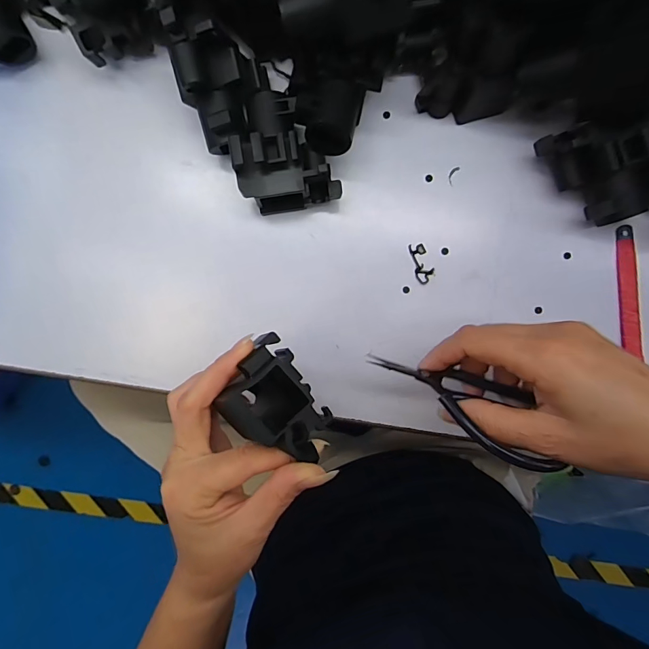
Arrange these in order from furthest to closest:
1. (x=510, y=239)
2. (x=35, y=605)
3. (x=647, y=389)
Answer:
(x=35, y=605)
(x=510, y=239)
(x=647, y=389)

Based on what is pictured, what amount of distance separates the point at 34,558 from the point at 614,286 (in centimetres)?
145.0

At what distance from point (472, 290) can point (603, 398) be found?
0.126 m

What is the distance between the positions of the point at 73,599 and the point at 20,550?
0.206 metres

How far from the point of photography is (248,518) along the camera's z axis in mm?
210

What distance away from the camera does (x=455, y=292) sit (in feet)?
0.964

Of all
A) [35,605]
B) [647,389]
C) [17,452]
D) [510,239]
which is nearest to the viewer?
[647,389]

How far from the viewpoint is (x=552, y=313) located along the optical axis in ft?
0.963

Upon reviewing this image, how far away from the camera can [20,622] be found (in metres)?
1.096

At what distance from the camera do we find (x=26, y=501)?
1.046m

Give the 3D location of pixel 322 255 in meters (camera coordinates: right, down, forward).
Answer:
(-0.002, -0.051, 0.296)

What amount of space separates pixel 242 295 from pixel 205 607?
0.658ft

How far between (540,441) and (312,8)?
0.255 metres

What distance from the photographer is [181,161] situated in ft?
0.958

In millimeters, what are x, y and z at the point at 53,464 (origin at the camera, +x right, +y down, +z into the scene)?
(-696, 361, 1029)

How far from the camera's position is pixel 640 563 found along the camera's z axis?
1042 mm

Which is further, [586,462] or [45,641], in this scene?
[45,641]

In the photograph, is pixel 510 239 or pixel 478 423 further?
pixel 510 239

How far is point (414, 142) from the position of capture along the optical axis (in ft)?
0.959

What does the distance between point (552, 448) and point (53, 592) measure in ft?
4.709

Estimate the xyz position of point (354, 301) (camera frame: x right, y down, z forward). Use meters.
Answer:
(0.022, -0.017, 0.296)

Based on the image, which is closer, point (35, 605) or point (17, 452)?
point (17, 452)

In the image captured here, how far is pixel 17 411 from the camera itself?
95.7 centimetres
